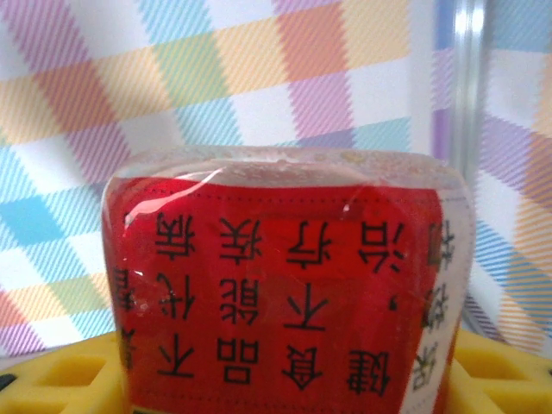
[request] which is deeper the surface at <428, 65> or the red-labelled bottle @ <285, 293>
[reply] The surface at <428, 65> is deeper.
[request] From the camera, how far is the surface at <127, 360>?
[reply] 6.0 cm from the camera.
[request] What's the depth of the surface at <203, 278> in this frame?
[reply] About 5.4 cm from the camera.
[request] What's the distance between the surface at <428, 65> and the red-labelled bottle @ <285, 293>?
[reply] The distance is about 54.2 cm.
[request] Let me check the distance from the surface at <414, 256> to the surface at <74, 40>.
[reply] About 54.8 cm.
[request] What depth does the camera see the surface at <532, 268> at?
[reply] 45.7 cm.
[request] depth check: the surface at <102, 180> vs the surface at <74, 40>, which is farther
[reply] It would be the surface at <102, 180>.
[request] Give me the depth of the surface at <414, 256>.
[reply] The camera is 5.3 cm from the surface at <414, 256>.
